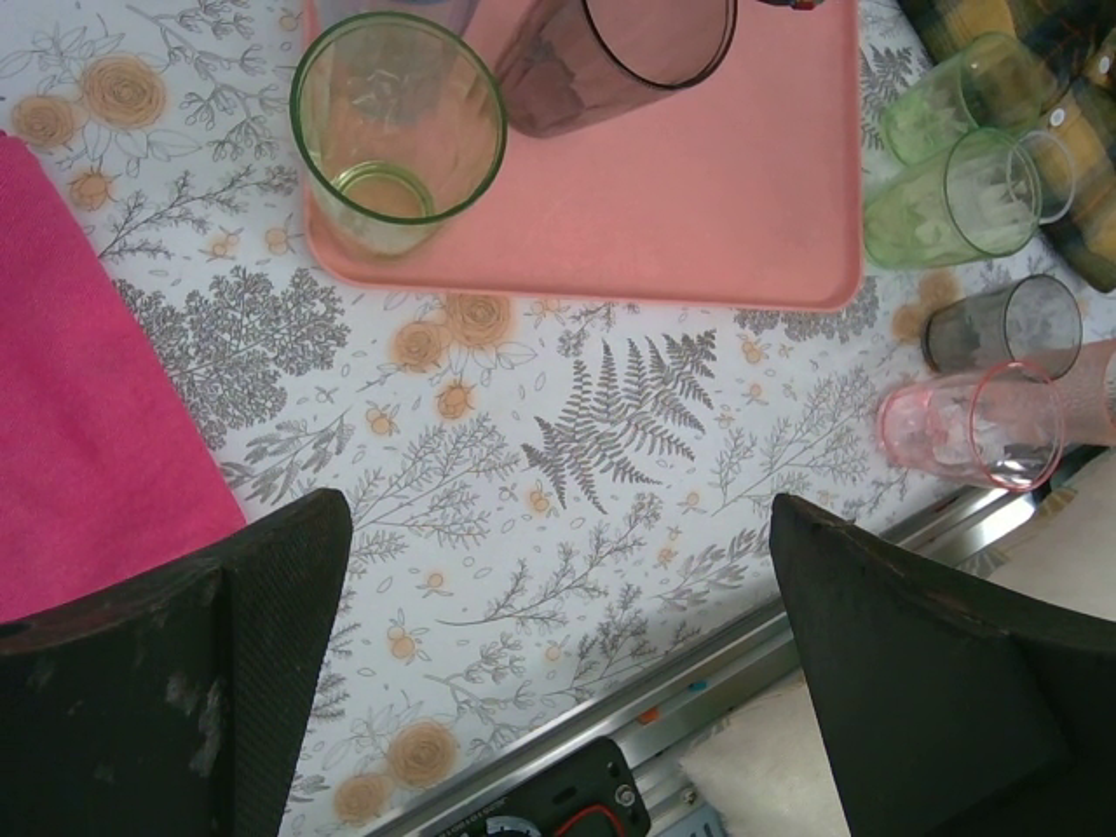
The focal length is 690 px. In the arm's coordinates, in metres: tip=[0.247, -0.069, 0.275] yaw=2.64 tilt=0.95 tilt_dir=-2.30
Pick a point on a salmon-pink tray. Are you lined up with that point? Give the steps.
Salmon-pink tray: pixel (715, 196)
Where the gripper would land, going straight down: (426, 469)
Offset right in the image ≈ 0.193 m
Offset up in the image ≈ 0.185 m
Image right, in the arm's axes = (cos(yaw), sin(yaw)) = (cos(2.64), sin(2.64)) = (-0.877, 0.481)
Image up, in the arm's axes = (-sin(yaw), cos(yaw)) = (-0.481, -0.877)
Move = offset right · image right + offset up · image up = 0.193 · (-0.877, 0.481) + 0.185 · (-0.481, -0.877) = (-0.258, -0.069) m
New position = tip + move = (0.247, -0.069) + (-0.258, -0.069) = (-0.011, -0.138) m
Distance to move = √((-0.258)² + (-0.069)²) = 0.267 m
Lined up (within 0.02 m)? 0.267 ≥ 0.02, so no
